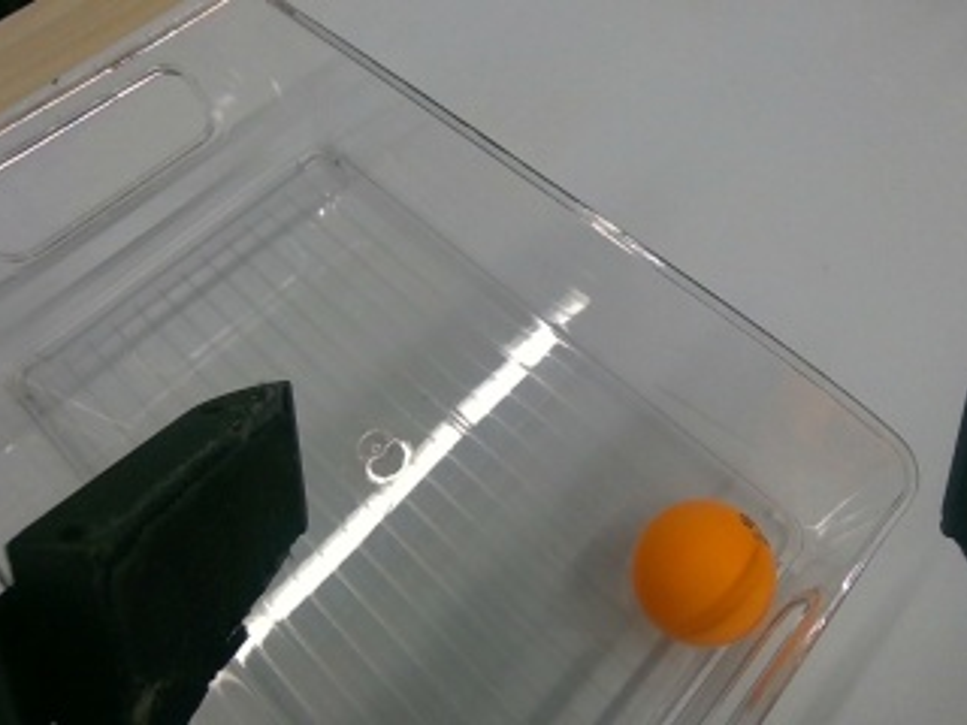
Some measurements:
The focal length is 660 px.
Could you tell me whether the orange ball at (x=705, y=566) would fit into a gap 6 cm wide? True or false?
True
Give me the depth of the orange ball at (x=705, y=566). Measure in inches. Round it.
Approximately 7 in
